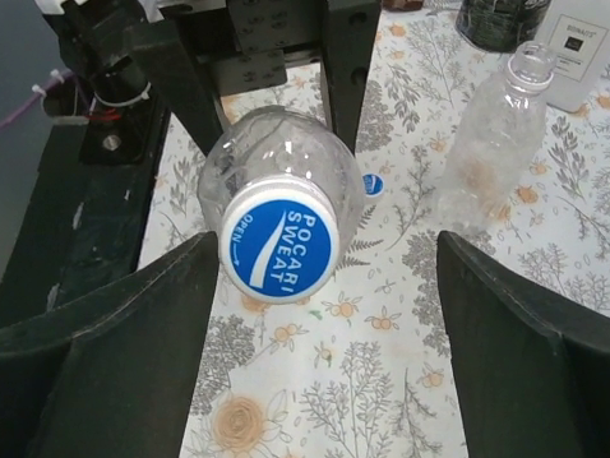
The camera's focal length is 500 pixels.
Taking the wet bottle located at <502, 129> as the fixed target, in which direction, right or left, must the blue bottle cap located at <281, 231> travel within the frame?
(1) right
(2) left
(1)
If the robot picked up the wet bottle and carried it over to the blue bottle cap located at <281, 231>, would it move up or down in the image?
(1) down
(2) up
(1)
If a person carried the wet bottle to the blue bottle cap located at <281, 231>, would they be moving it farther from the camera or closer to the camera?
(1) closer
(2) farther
(1)
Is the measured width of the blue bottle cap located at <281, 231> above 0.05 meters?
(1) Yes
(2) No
(2)
